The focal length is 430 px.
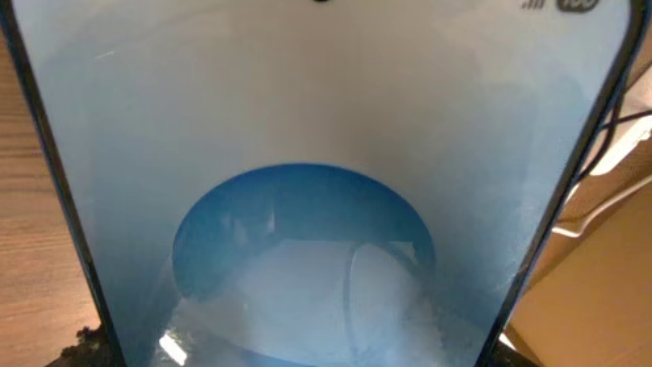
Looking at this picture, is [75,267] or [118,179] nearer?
[118,179]

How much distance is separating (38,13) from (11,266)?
15.9 centimetres

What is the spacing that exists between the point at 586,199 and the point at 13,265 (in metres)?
0.62

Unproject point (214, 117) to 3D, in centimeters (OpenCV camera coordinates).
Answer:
(-1.5, -0.9, 5.7)

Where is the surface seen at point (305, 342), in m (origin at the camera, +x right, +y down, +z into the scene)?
(-0.004, 0.030, 0.079)

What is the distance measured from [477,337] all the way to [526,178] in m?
0.03

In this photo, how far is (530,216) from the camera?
0.07 m

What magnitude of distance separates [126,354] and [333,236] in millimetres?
49

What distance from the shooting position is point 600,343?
29.02 inches

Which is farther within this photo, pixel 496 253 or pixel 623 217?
pixel 623 217

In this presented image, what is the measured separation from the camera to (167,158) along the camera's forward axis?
59 millimetres

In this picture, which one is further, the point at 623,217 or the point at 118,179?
the point at 623,217

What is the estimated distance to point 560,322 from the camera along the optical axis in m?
0.79

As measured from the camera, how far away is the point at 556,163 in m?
0.06

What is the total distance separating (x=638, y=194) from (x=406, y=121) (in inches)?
32.82

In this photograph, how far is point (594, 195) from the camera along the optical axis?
585 mm

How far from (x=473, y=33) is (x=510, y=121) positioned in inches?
0.52

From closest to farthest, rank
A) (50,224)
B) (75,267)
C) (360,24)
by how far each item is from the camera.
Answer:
(360,24), (50,224), (75,267)

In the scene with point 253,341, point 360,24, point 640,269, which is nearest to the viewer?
point 360,24

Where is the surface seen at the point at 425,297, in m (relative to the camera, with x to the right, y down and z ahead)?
(0.017, 0.020, 0.074)

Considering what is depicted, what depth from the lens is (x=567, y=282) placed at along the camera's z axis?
0.79 meters

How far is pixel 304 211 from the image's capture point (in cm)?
6.5

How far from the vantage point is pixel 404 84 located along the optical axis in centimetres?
5.6
